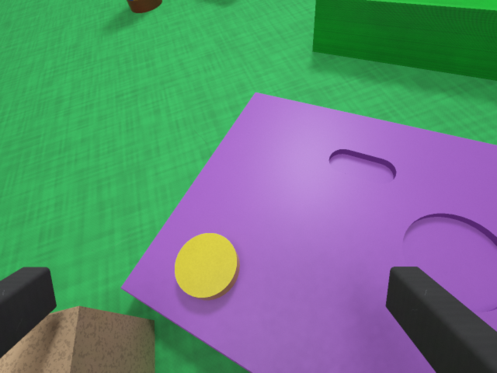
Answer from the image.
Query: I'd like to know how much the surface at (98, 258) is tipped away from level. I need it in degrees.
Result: 0°
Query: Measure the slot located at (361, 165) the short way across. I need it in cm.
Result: 2 centimetres
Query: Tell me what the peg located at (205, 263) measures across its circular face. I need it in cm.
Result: 3 centimetres
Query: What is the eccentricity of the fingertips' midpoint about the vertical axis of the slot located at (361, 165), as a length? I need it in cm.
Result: 10 centimetres
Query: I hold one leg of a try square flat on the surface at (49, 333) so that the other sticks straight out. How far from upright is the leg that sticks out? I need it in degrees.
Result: 0°
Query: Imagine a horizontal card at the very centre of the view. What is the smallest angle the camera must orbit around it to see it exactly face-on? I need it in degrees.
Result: 33°
